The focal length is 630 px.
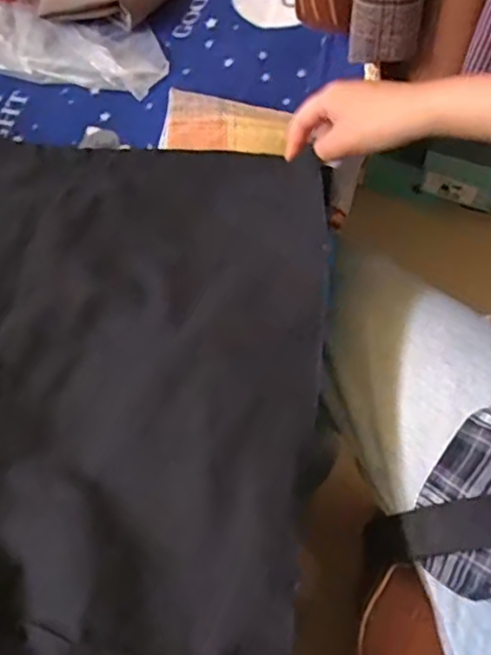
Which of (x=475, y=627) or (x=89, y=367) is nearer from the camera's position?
(x=475, y=627)

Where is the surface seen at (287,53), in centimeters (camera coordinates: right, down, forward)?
(4.3, -28.5, 63.7)

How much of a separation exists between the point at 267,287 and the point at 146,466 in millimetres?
168

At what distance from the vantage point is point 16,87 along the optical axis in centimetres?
65.0

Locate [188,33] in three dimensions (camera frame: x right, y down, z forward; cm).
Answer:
(-6.3, -32.6, 67.7)

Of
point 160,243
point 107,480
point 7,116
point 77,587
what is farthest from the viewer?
point 7,116

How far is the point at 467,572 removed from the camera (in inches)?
16.27

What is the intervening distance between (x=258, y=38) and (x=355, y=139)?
26.1cm

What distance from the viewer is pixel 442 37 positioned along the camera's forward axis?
1.883 feet

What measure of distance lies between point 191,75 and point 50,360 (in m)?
0.341

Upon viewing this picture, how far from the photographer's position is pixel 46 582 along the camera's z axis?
40.2 centimetres

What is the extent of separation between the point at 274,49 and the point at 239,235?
0.253 meters

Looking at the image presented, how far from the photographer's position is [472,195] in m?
0.963

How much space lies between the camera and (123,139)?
2.084ft

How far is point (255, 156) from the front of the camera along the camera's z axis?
1.763ft

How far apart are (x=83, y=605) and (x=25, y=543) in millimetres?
65

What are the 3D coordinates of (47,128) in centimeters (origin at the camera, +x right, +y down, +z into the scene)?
(-20.7, -20.8, 64.2)

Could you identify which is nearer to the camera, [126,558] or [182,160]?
[126,558]

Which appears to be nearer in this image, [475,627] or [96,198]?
[475,627]

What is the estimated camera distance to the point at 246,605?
380 millimetres

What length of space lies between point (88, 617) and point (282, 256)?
0.291m

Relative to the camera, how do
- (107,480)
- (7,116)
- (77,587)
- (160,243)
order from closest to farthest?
(77,587)
(107,480)
(160,243)
(7,116)

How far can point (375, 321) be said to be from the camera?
508mm
